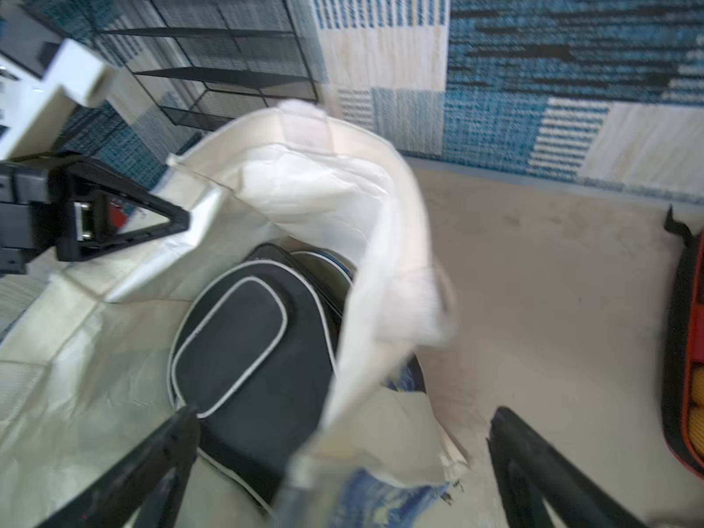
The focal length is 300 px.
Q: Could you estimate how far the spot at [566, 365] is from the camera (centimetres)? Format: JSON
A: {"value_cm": 33.7}
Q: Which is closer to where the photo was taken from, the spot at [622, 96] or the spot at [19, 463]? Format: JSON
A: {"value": "spot at [19, 463]"}
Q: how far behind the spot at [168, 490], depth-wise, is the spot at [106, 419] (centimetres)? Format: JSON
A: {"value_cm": 19.9}
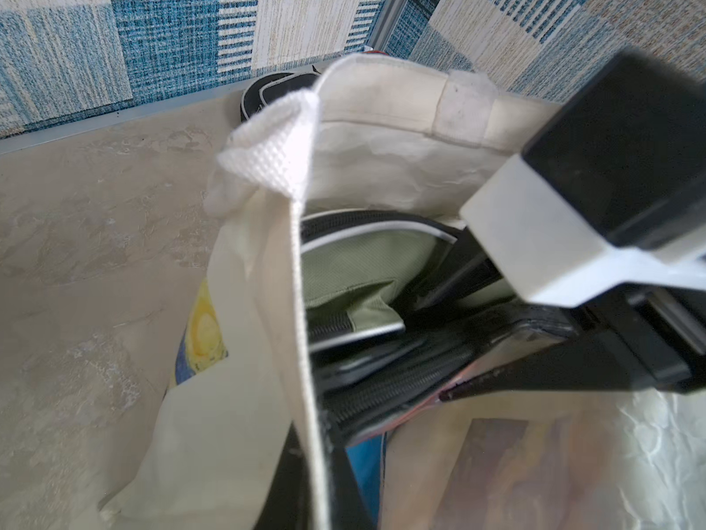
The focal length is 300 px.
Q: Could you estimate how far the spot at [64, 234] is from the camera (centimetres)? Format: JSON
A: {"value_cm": 26.9}
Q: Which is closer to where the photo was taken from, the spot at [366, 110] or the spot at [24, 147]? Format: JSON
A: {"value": "spot at [366, 110]"}
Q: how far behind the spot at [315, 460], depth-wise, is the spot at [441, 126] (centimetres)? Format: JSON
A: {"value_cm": 7.3}
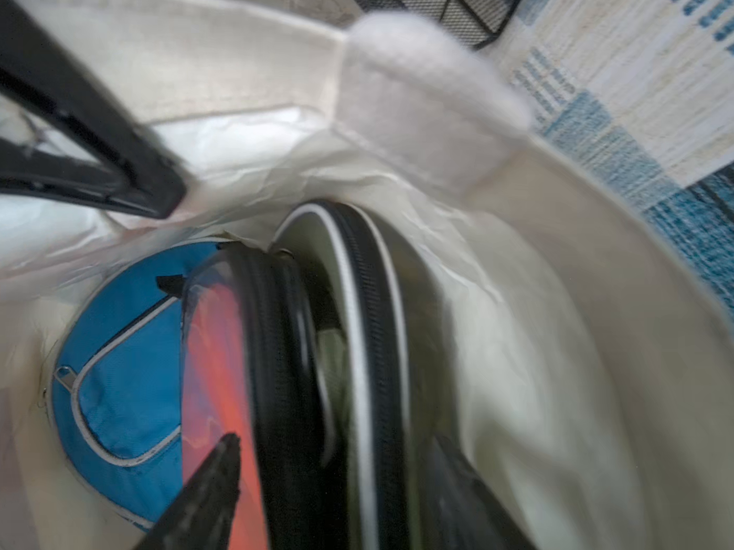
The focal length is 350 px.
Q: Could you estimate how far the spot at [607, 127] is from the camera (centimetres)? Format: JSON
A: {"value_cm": 38.2}
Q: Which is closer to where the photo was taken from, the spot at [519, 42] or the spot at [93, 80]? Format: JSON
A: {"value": "spot at [93, 80]"}
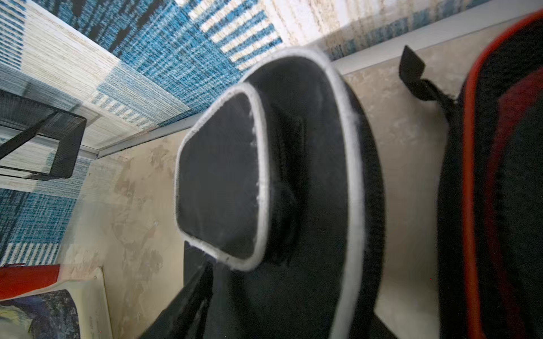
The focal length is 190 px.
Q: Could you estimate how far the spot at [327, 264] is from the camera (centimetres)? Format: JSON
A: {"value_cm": 5.0}
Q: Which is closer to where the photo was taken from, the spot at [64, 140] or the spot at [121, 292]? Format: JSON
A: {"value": "spot at [121, 292]"}
